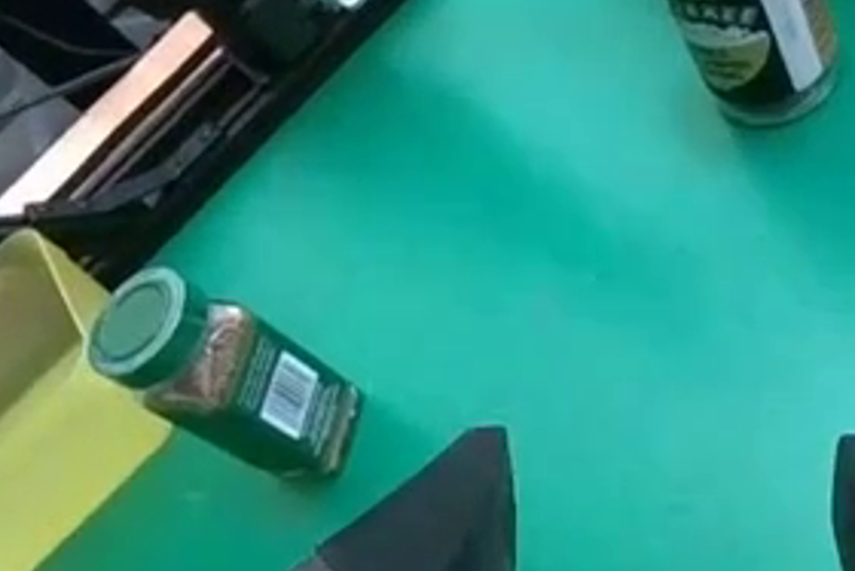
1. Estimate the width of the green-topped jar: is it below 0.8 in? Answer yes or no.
no
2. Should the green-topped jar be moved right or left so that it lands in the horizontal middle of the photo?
right
